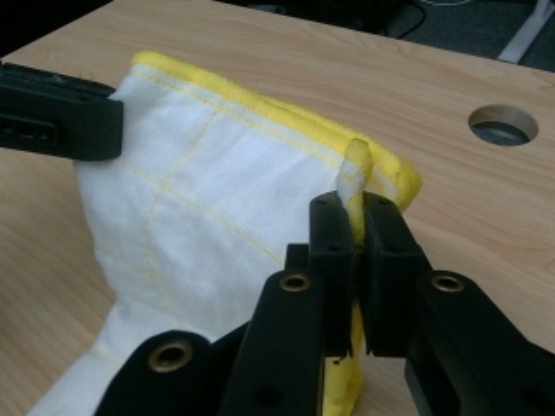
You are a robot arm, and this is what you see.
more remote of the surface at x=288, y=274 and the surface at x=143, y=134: The surface at x=143, y=134
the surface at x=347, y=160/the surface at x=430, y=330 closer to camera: The surface at x=430, y=330
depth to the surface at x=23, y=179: 331 millimeters
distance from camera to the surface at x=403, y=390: 174 millimeters
